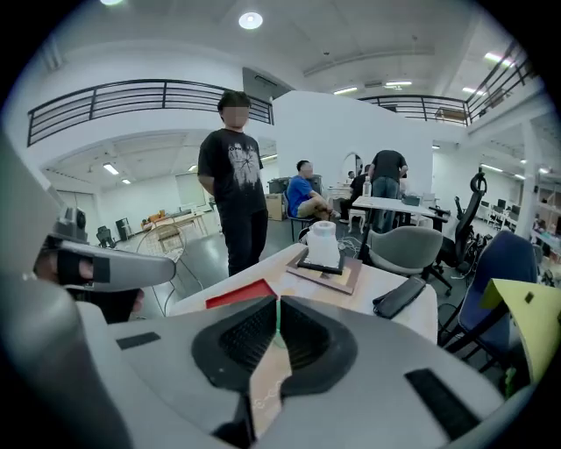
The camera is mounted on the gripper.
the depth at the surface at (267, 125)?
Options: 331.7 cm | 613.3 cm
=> 331.7 cm
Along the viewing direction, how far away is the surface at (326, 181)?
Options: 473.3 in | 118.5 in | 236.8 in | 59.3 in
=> 118.5 in
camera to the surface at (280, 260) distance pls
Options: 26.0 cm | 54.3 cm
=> 54.3 cm
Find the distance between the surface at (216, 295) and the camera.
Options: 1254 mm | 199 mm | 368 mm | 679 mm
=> 368 mm
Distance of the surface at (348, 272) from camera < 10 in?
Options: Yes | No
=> No
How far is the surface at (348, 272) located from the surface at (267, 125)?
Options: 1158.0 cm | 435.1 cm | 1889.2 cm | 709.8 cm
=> 435.1 cm
